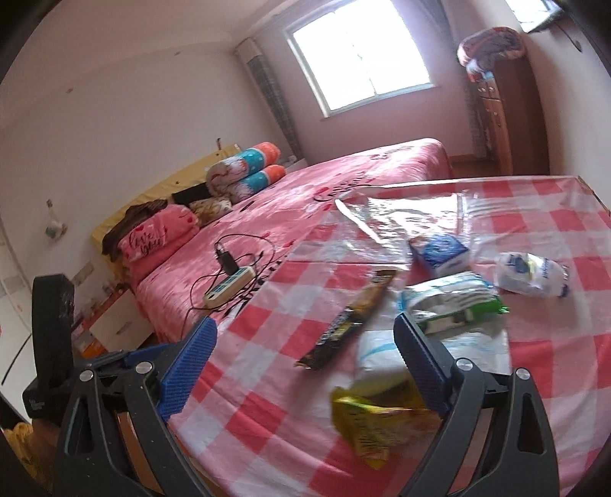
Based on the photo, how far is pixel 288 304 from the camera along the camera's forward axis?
0.32m

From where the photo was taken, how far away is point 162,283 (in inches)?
40.80

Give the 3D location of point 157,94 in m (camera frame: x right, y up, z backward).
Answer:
(-1.635, 1.729, -1.733)

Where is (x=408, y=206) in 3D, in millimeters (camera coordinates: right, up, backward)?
(186, 86, -401)

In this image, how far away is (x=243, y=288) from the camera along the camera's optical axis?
638 mm

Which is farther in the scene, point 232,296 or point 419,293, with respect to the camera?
point 232,296

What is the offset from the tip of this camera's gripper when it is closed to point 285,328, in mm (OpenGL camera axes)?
(-29, -58, -156)

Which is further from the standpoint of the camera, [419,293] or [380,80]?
[380,80]

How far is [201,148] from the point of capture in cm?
223.5

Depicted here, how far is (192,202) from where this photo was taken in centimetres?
198.8

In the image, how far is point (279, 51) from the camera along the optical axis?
2.21 m

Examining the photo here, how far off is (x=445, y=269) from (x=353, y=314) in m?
0.11

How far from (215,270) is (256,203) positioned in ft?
2.52

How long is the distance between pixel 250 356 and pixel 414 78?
111.21 inches

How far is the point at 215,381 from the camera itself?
24.7 cm

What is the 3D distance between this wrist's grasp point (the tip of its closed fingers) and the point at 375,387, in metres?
0.07

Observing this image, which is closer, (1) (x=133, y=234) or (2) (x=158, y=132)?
(1) (x=133, y=234)

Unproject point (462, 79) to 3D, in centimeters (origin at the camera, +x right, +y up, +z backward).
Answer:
(152.3, 170.1, -144.2)

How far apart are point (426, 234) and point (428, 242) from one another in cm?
2.0

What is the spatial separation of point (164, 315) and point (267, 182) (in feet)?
5.21

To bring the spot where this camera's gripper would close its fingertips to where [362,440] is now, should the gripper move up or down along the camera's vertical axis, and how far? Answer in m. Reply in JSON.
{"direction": "down", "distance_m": 0.088}

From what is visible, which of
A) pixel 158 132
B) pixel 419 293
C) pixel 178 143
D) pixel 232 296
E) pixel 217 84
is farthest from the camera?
pixel 217 84

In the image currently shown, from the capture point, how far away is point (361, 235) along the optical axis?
389 mm

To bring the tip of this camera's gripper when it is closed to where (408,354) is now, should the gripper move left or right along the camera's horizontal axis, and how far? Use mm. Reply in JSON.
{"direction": "right", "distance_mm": 43}

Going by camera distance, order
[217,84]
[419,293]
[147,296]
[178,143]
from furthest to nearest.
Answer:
[217,84] > [178,143] > [147,296] > [419,293]

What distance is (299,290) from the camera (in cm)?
33.8

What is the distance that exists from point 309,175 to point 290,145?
1.55 m
